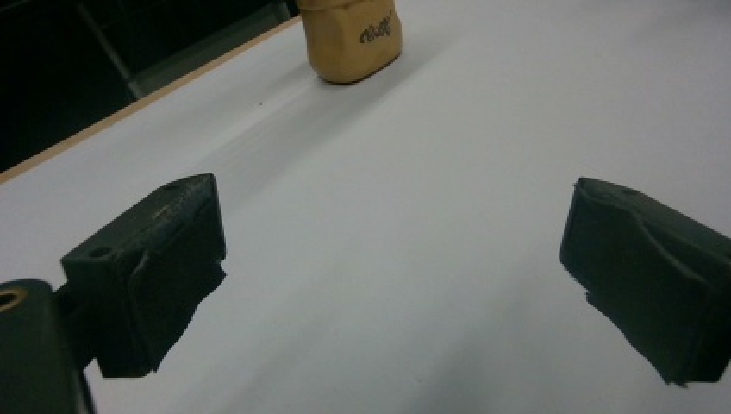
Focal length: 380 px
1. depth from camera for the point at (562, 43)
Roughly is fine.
11 in
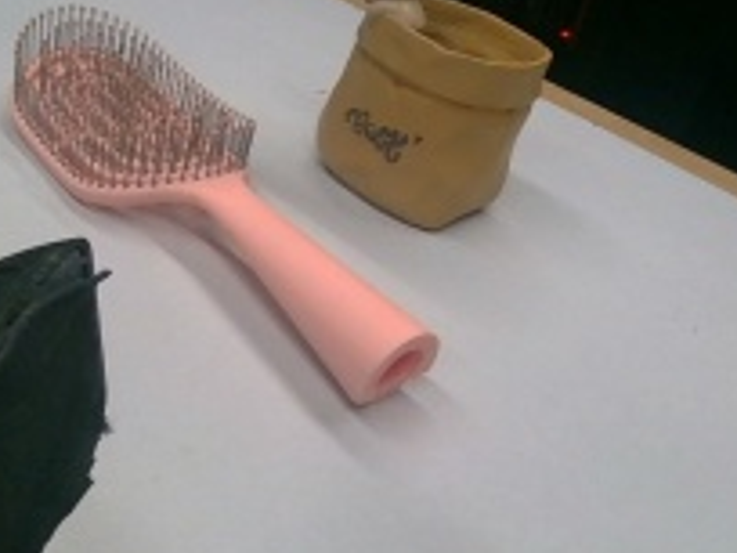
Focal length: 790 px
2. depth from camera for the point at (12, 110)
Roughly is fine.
13 in
